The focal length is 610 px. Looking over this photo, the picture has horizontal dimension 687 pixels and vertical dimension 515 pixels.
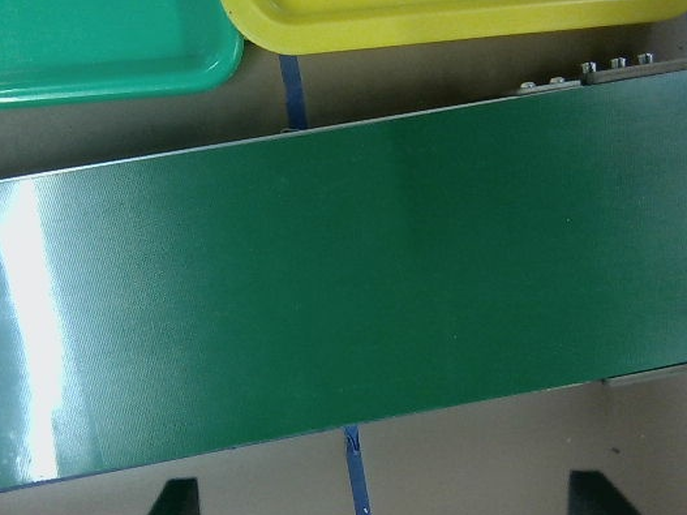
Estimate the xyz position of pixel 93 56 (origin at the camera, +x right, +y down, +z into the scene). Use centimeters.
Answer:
(-13.5, -10.8, 32.6)

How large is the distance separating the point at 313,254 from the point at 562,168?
127 millimetres

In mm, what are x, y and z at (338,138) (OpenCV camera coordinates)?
(-2, -55, 282)

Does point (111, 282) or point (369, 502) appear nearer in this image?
point (111, 282)

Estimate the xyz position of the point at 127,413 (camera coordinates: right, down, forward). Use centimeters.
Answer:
(-10.8, 7.8, 30.1)

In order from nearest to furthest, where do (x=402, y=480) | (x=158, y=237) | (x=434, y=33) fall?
(x=158, y=237), (x=434, y=33), (x=402, y=480)

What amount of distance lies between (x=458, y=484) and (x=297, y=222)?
22.5 centimetres

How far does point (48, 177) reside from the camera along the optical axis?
0.902 ft

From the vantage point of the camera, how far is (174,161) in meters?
0.278

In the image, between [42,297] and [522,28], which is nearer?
[42,297]

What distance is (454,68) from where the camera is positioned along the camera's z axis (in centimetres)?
34.6

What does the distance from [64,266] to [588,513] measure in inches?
9.64

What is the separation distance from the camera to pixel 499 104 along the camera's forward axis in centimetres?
28.5

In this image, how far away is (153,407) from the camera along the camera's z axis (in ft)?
0.988

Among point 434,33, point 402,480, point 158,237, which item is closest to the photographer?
point 158,237

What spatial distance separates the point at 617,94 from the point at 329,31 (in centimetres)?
14.3

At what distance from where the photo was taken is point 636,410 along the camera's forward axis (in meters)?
0.403

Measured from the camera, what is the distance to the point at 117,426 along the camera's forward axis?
302mm

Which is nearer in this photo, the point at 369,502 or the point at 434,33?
the point at 434,33

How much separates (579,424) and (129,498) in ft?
0.974

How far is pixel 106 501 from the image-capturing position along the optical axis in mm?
382

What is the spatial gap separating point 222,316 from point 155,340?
0.035m

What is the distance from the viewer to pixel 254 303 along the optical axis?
0.295 m
